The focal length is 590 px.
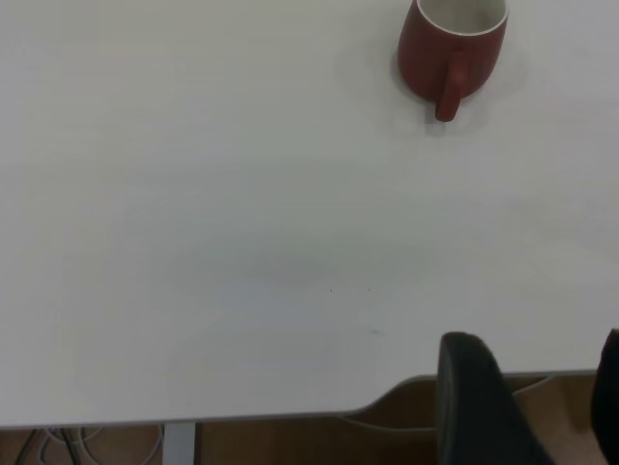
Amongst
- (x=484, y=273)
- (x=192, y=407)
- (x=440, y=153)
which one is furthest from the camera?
(x=440, y=153)

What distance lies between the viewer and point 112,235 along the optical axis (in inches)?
20.08

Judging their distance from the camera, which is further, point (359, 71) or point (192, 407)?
point (359, 71)

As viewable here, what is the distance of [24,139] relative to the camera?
1.805 ft

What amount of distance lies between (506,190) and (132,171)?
1.108 feet

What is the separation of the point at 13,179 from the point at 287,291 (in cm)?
26.7

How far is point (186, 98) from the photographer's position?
0.575m

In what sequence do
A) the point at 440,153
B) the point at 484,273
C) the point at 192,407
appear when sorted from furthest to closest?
the point at 440,153
the point at 484,273
the point at 192,407

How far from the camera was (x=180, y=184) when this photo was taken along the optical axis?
1.749 ft

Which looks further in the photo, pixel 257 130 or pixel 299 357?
pixel 257 130

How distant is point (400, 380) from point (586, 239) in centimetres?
20.9

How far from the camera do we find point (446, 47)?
0.514 metres

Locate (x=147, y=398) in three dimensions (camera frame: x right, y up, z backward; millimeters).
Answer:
(-128, -121, -452)

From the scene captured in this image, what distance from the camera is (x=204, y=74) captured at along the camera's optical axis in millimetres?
587

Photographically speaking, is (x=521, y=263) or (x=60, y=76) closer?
(x=521, y=263)

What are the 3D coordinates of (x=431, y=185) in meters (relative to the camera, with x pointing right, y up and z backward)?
(0.105, 0.049, -0.539)

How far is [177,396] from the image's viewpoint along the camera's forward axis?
0.453m

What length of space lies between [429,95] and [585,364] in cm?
48.2

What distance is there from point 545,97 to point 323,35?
0.230 m

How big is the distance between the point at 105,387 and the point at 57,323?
2.68 inches

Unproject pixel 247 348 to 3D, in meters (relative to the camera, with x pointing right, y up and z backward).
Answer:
(-0.055, -0.086, -0.470)

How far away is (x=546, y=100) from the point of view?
583 millimetres

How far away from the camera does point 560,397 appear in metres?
1.221
